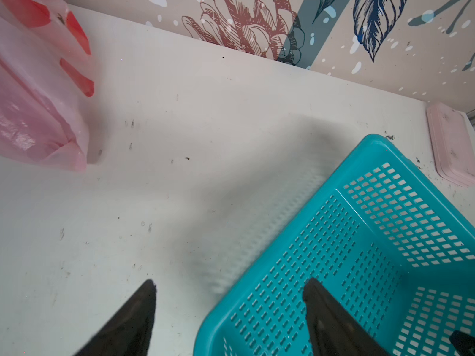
### left or right to line up w/ the pale-pink plastic bag located at (7,107)?
left

### How far does the hand need to go straight ahead to be even with the pale-pink plastic bag located at (7,107)? Measure in inches. No need to be exact. Don't use digits.
five inches

### Homework: given the wrist camera view, must the robot's hand move up or down to point directly at the pale-pink plastic bag located at (7,107)?
up

